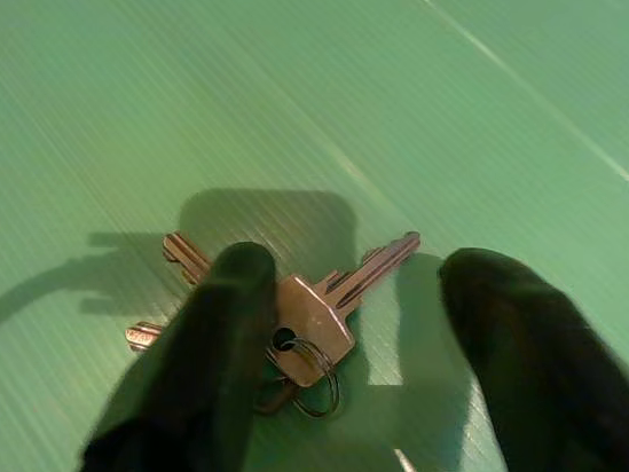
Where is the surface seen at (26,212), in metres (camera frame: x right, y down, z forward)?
(-0.084, -0.007, 0.138)

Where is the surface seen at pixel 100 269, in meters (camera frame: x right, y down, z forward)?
(-0.059, 0.009, 0.131)

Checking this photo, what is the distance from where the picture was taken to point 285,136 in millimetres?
142

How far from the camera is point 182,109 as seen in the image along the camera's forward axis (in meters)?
0.15

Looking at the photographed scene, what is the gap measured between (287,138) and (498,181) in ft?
0.21

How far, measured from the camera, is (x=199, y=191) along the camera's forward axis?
136mm

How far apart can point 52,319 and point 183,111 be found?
0.231ft

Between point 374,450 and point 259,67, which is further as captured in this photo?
point 259,67

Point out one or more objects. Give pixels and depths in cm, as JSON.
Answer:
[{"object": "keys", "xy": [292, 314], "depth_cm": 11.2}, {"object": "green desk", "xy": [556, 126], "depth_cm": 14.3}]

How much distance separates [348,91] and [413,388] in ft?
0.30

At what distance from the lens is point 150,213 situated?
13.5 cm

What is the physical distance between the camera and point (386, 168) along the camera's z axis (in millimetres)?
138

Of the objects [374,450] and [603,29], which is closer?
[374,450]

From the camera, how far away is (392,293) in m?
0.13

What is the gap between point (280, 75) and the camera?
149 millimetres

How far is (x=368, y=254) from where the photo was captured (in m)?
0.13

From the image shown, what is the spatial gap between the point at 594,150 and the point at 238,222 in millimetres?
111
